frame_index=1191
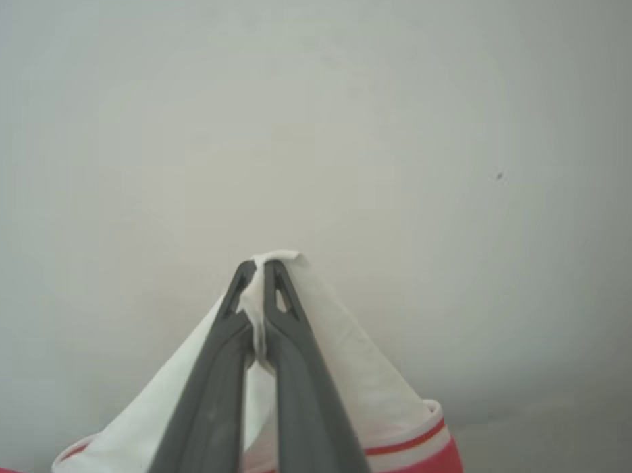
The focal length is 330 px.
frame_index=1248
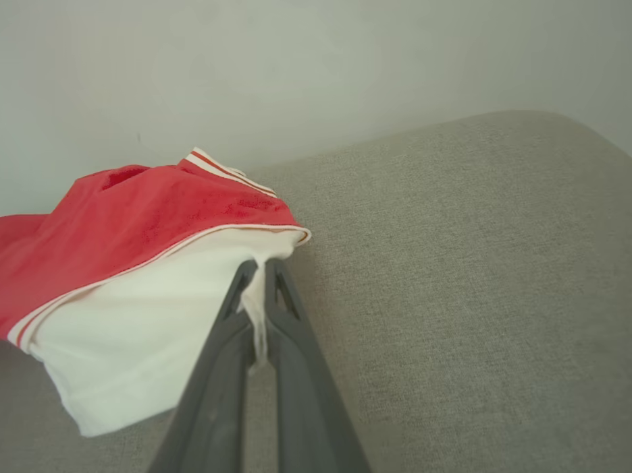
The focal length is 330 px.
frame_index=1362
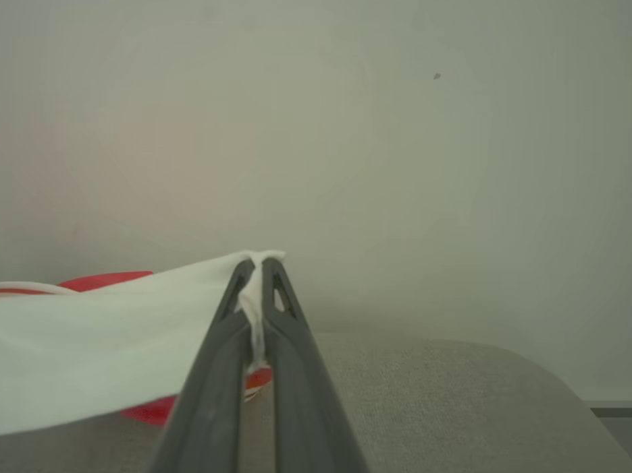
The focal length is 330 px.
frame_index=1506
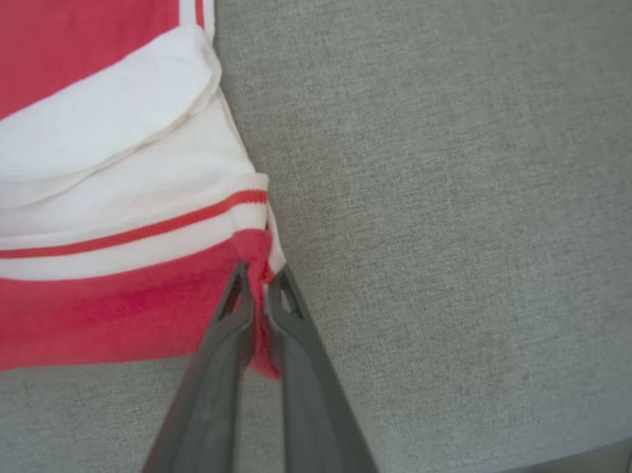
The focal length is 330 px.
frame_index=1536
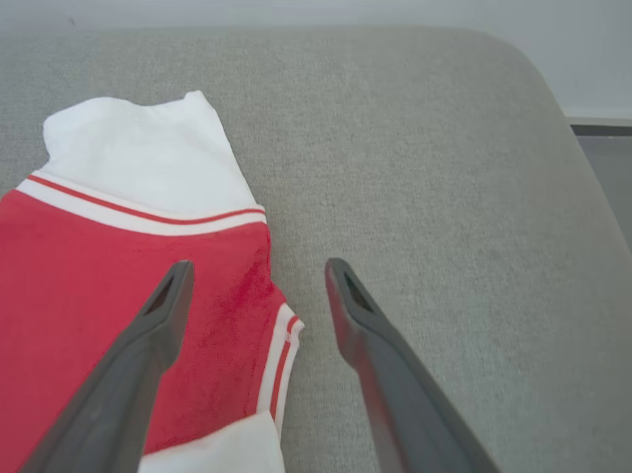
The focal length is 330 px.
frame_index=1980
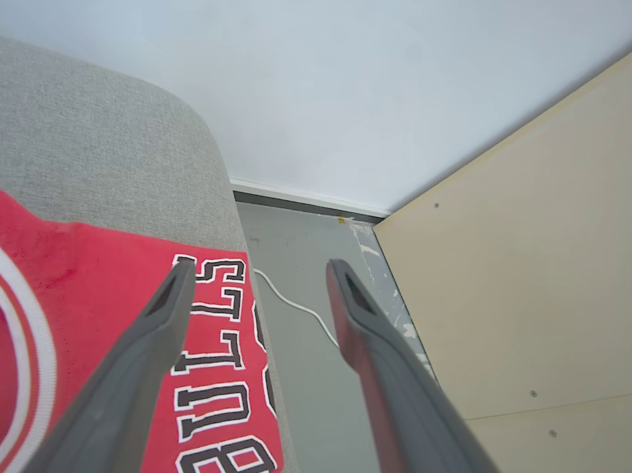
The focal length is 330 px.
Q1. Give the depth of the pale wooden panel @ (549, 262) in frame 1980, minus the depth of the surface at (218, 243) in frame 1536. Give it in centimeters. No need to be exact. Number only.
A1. 46

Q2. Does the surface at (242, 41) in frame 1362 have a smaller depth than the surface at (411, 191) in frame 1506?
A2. Nope.

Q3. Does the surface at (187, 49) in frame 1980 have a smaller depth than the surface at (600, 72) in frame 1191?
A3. Nope.

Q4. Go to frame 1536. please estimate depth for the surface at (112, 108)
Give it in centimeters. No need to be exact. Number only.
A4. 22

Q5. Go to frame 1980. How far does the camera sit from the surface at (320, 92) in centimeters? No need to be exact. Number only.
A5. 58

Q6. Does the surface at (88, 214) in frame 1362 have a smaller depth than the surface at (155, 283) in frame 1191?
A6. Yep.

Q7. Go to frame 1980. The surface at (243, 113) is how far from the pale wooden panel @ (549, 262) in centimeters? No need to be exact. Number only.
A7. 62

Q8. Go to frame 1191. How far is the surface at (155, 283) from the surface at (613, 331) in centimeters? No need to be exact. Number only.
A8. 63

